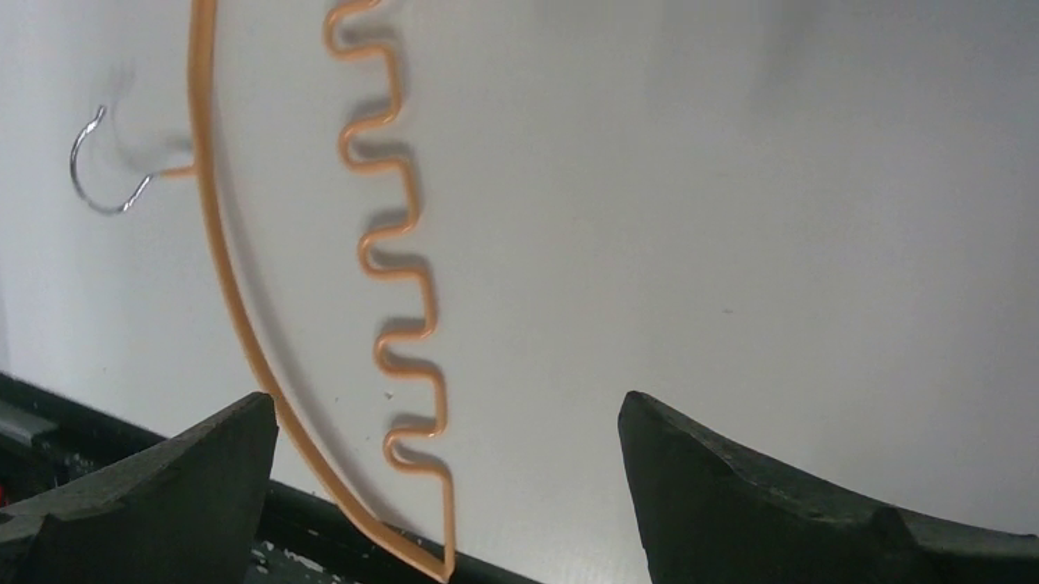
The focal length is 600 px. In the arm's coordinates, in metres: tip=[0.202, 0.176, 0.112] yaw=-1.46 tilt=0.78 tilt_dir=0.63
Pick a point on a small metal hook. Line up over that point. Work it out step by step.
Small metal hook: at (103, 209)
Going straight down, the gripper lands at: (565, 319)
Error right in the picture ≈ -0.280 m
Error up in the picture ≈ 0.040 m
Picture right, in the arm's axes = (cos(yaw), sin(yaw)) = (cos(-1.46), sin(-1.46)) = (0.111, -0.994)
Picture up, in the arm's axes = (-sin(yaw), cos(yaw)) = (0.994, 0.111)
Move = error right × picture right + error up × picture up = -0.280 × (0.111, -0.994) + 0.040 × (0.994, 0.111) = (0.009, 0.283) m
Target = tip + move = (0.202, 0.176) + (0.009, 0.283) = (0.211, 0.459) m
Distance to move = √(0.009² + 0.283²) = 0.283 m
Already lined up (within 0.02 m)? 0.283 ≥ 0.02, so no
